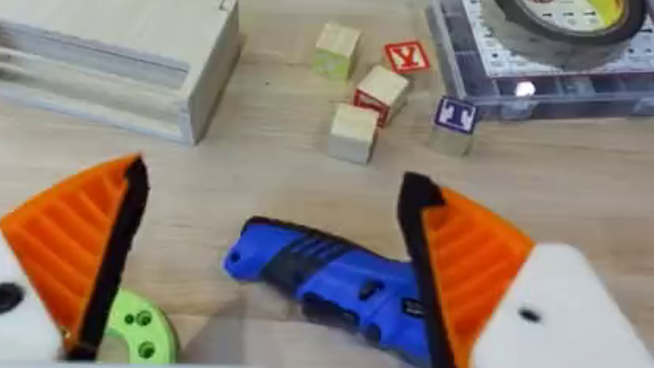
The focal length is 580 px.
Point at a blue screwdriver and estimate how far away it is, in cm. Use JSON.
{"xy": [324, 285], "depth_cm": 34.0}
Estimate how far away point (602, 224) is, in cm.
40.1
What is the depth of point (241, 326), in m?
0.363
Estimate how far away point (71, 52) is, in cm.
44.2
